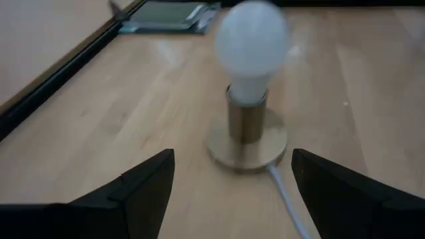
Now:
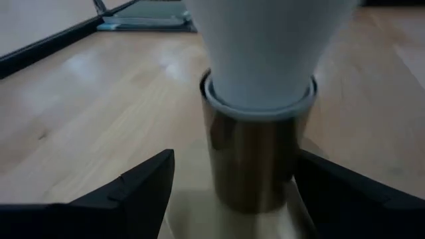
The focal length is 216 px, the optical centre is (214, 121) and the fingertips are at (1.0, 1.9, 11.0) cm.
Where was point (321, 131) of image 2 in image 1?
[285, 100]
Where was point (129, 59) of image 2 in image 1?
[156, 60]
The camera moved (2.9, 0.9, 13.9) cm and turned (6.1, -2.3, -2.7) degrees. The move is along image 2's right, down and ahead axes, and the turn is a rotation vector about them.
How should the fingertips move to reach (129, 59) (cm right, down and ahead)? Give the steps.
Same point in image 1: (156, 60)
Lens distortion: small
Corrected for the turn = (156, 60) rotated by (-6.1, 2.3, 2.7) degrees = (169, 82)
Shift in x = 169 - 129 = 40 px
Pixels from centre = 169 - 214 = -45 px
Depth = (focal length * move right - pixels from centre * move ahead) / shift = (216 * 2.9 - (-45) * 13.9) / 40 = (626.4 - (-625.5)) / 40 = 1251.9 / 40 = 31.3 cm
Right of the camera = (x - centre x) * depth / focal length = (129 - 214) * 31.3 / 216 = -12.3 cm
Down from the camera = (y - centre y) * depth / focal length = (59 - 121) * 31.3 / 216 = -9.0 cm
Offset = (right, down, depth) - fingertips = (-12.3, -9.0, 31.3) - (1.0, 1.9, 11.0) = (-13.3, -10.9, 20.3) cm
Between the fingers? no
